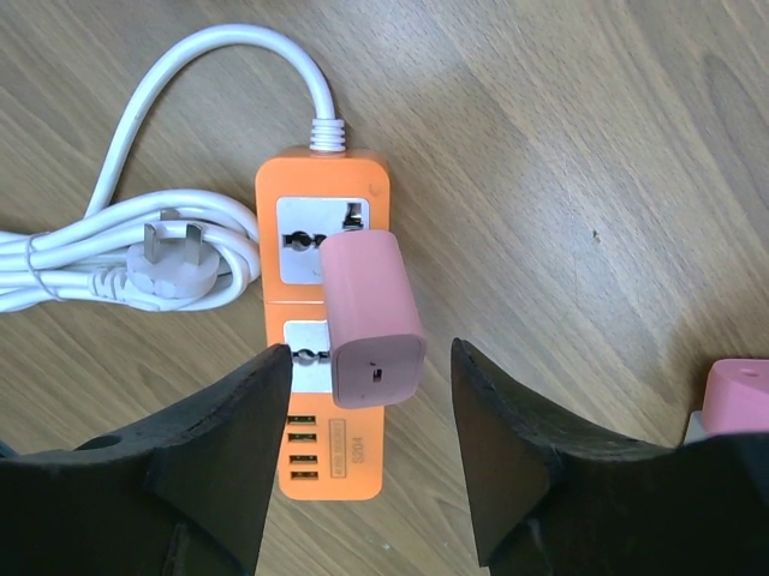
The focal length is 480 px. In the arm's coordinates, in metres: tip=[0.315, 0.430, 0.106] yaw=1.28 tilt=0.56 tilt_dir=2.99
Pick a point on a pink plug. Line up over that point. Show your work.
Pink plug: pixel (375, 327)
Where the gripper would land: (370, 353)
Error right in the image ≈ 0.003 m
Error up in the image ≈ 0.012 m
Image right, in the arm's axes = (cos(yaw), sin(yaw)) = (cos(1.28), sin(1.28)) = (0.287, 0.958)
Image up, in the arm's axes = (-sin(yaw), cos(yaw)) = (-0.958, 0.287)
Move = error right · image right + error up · image up = 0.003 · (0.287, 0.958) + 0.012 · (-0.958, 0.287) = (-0.011, 0.006) m
New position = tip + move = (0.315, 0.430) + (-0.011, 0.006) = (0.304, 0.436) m
Distance to move = √((-0.011)² + 0.006²) = 0.013 m
Lined up before the move (within 0.02 m)? 0.013 < 0.02, so yes
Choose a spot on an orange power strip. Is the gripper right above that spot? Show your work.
Orange power strip: pixel (314, 197)
Where the gripper would land: (370, 353)
Error right in the image ≈ -0.023 m
Error up in the image ≈ 0.044 m
Image right, in the arm's axes = (cos(yaw), sin(yaw)) = (cos(1.28), sin(1.28)) = (0.287, 0.958)
Image up, in the arm's axes = (-sin(yaw), cos(yaw)) = (-0.958, 0.287)
Move = error right · image right + error up · image up = -0.023 · (0.287, 0.958) + 0.044 · (-0.958, 0.287) = (-0.049, -0.009) m
New position = tip + move = (0.315, 0.430) + (-0.049, -0.009) = (0.266, 0.421) m
Distance to move = √((-0.049)² + (-0.009)²) = 0.050 m
Lined up (within 0.02 m)? 0.050 ≥ 0.02, so no
